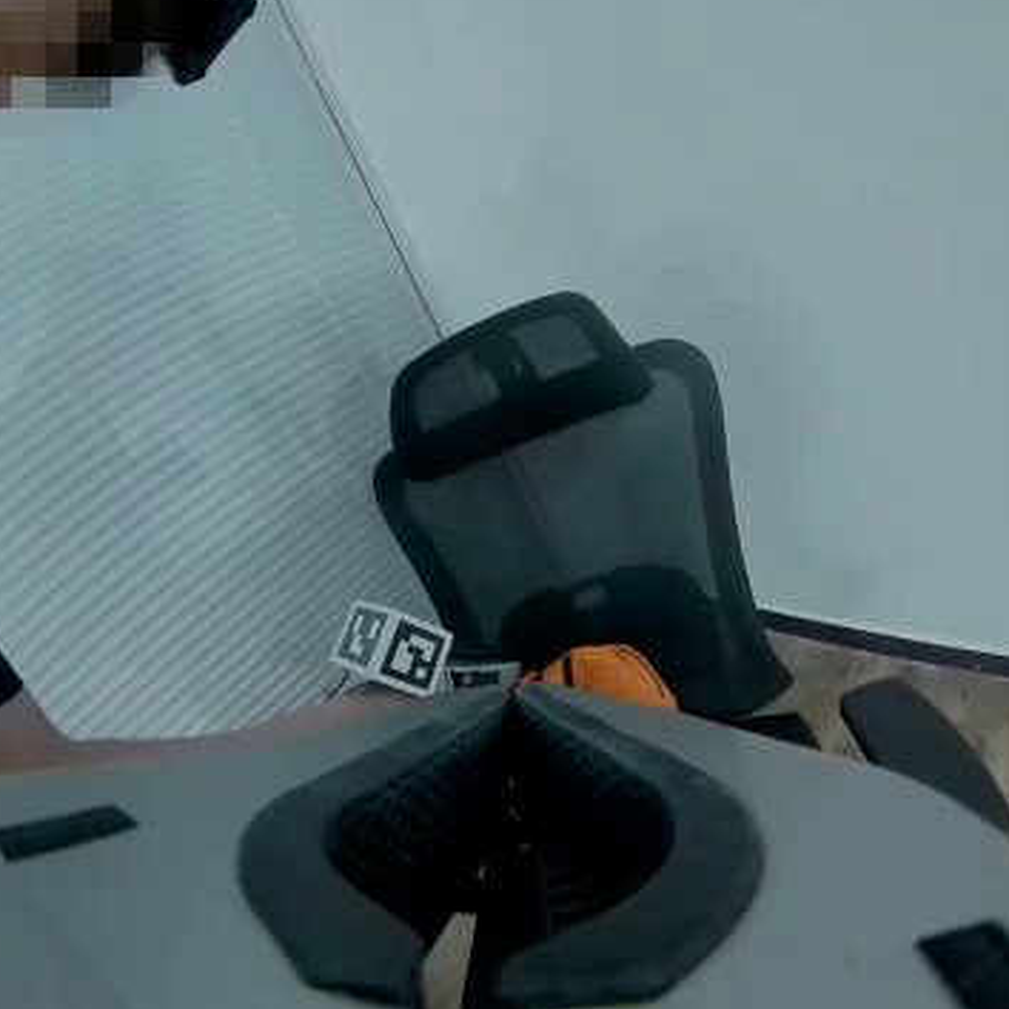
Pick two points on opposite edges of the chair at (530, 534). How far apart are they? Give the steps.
Actual span ~ 47.9 cm
Edges: (412, 564), (730, 485)
Span in the image = sqrt((730 - 412)**2 + (564 - 485)**2) = 328 px
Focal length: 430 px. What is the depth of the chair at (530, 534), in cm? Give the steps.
Distance = focal length * actual span / span in the image = 430 * 47.9 / 328 = 62.8 cm
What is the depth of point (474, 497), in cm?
63.1
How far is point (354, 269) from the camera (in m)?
0.640
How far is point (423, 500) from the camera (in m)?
0.642
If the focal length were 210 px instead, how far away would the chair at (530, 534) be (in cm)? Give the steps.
Distance = focal length * actual span / span in the image = 210 * 47.9 / 328 = 30.7 cm
